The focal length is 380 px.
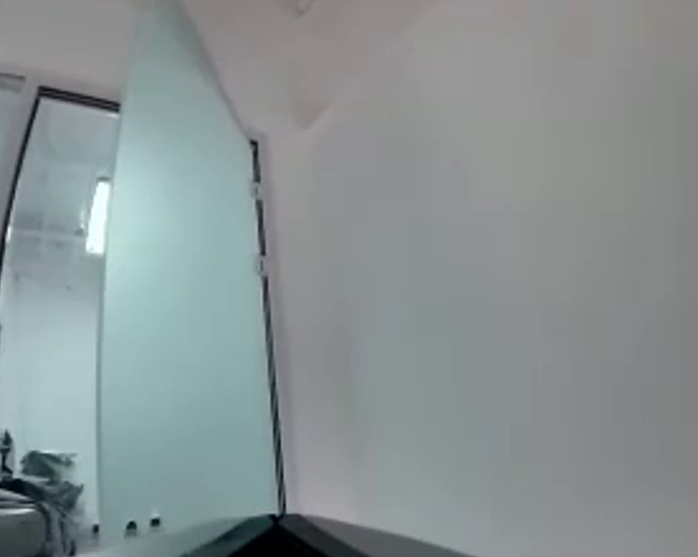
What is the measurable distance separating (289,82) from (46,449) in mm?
1788

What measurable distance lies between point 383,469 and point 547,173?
0.935 metres

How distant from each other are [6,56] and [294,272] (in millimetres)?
1258

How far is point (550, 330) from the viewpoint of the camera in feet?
2.723

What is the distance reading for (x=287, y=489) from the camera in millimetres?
1040

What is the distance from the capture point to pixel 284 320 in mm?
1251

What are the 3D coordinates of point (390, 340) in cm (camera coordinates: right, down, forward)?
(13.0, 18.7, 116.5)

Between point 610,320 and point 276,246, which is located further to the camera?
point 276,246

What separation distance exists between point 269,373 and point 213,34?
1520mm

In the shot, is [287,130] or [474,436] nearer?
[474,436]

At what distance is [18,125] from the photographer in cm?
87.8

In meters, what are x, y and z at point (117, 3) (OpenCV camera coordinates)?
(-0.899, -1.177, 1.253)

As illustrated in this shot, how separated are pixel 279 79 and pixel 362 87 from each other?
520 mm

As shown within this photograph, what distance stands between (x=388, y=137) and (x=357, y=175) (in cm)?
17.2

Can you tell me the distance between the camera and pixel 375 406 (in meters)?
1.163

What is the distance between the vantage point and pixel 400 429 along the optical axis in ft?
3.538

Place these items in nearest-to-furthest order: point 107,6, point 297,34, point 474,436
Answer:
point 474,436
point 107,6
point 297,34

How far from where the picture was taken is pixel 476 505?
2.827ft

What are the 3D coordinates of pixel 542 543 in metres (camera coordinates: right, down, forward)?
(0.463, 0.580, 0.722)

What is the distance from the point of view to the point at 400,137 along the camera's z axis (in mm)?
1252

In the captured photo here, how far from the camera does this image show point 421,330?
1.090 metres

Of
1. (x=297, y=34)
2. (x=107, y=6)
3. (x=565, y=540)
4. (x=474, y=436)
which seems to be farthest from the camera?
(x=297, y=34)
